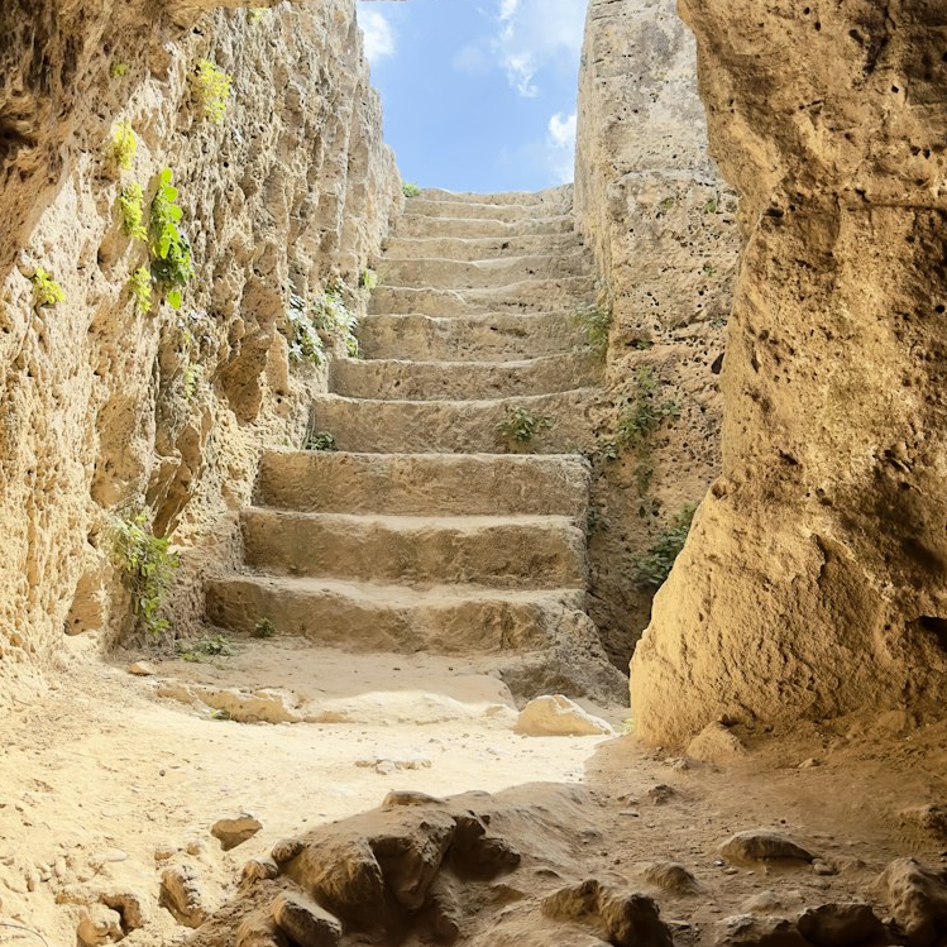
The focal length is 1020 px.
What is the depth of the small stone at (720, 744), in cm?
298.6
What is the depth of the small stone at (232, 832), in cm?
251.2
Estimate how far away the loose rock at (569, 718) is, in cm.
399.8
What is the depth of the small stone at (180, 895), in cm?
218.8
